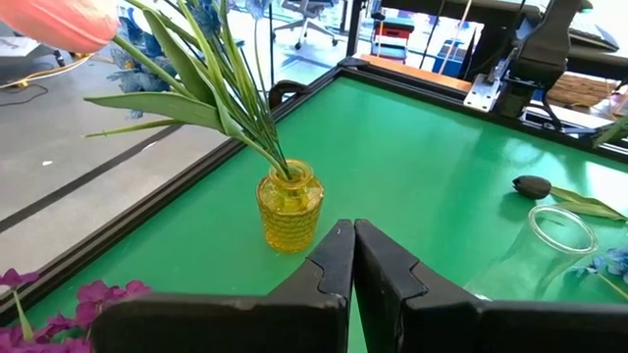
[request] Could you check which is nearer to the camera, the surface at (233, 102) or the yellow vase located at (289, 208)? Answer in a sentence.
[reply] Weighing the surface at (233, 102) against the yellow vase located at (289, 208) for camera distance, the nearer is the surface at (233, 102).
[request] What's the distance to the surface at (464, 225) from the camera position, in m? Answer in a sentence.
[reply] In this image, the depth of the surface at (464, 225) is roughly 0.421 m.
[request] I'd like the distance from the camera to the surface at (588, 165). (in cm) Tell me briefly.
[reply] The surface at (588, 165) sits 54.2 cm from the camera.
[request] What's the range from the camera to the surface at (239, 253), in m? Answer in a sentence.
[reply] In camera coordinates, the surface at (239, 253) has a depth of 0.363 m.
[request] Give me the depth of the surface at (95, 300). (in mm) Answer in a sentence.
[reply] From where the picture was taken, the surface at (95, 300) is about 299 mm away.
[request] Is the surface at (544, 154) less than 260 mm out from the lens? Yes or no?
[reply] No.
